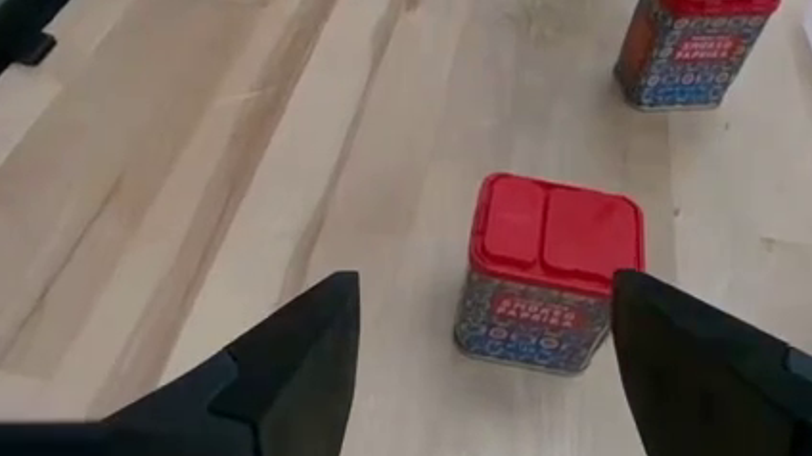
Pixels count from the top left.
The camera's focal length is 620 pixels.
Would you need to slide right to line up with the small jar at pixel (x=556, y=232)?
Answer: Yes.
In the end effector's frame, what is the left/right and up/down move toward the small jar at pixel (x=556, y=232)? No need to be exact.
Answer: 4cm to the right; 4cm down.
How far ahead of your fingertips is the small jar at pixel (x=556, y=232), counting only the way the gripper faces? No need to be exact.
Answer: About 12cm.
